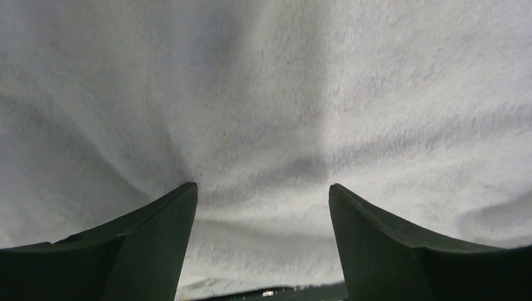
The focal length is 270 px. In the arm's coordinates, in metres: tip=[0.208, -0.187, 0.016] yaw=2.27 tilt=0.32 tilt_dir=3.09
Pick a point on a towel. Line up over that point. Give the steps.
Towel: pixel (268, 100)
Where the gripper would land: (257, 170)
Error right in the image ≈ 0.007 m
Error up in the image ≈ 0.045 m
Image right, in the arm's axes = (cos(yaw), sin(yaw)) = (cos(2.27), sin(2.27)) = (-0.644, 0.765)
Image up, in the arm's axes = (-sin(yaw), cos(yaw)) = (-0.765, -0.644)
Move = error right · image right + error up · image up = 0.007 · (-0.644, 0.765) + 0.045 · (-0.765, -0.644) = (-0.039, -0.024) m
New position = tip + move = (0.208, -0.187) + (-0.039, -0.024) = (0.169, -0.211) m
Distance to move = √((-0.039)² + (-0.024)²) = 0.046 m
Lined up already (within 0.02 m)? 0.046 ≥ 0.02, so no
